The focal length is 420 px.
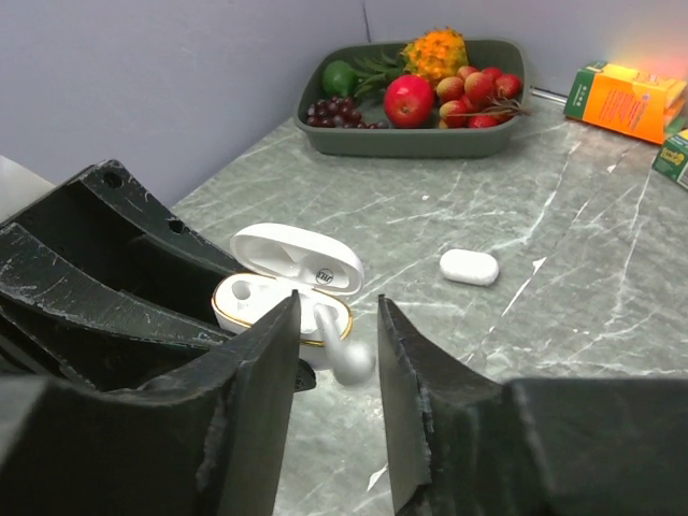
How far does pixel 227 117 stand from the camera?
28.37 inches

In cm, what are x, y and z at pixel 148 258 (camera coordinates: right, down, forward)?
(-8.9, 0.1, 18.5)

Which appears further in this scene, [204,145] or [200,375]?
[204,145]

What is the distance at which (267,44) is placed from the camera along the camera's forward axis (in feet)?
2.341

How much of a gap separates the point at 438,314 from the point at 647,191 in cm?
32.2

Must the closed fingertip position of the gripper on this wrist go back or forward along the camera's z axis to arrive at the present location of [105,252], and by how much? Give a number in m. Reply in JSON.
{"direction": "forward", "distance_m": 0.031}

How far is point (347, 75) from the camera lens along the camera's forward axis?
2.365ft

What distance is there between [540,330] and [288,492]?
0.996 ft

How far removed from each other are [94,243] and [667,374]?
1.591 ft

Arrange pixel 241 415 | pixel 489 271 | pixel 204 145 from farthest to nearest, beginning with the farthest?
pixel 204 145 > pixel 489 271 > pixel 241 415

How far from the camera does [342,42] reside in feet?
2.741

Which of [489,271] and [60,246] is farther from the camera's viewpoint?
[489,271]

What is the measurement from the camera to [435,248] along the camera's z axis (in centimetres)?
54.0

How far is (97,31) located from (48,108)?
0.114 metres

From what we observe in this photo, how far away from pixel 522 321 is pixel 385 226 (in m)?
0.215

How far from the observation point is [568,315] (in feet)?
1.495

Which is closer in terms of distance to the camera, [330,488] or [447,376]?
[447,376]

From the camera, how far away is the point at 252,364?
87 mm

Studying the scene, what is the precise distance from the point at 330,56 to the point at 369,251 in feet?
1.344

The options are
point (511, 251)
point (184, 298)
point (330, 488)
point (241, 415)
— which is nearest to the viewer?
point (241, 415)

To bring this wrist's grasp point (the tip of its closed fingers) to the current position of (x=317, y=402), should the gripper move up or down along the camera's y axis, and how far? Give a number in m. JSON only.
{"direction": "down", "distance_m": 0.137}

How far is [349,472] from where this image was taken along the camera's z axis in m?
0.399

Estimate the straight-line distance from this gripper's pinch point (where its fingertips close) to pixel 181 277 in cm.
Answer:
8.0

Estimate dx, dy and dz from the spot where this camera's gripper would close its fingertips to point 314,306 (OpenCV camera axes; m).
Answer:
(-0.008, 0.000, 0.007)

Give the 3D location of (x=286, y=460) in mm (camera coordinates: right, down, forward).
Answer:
(-65, 203, 416)

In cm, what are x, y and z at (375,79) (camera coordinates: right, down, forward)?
(4.0, -29.4, 70.3)

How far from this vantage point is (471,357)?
44.6 centimetres
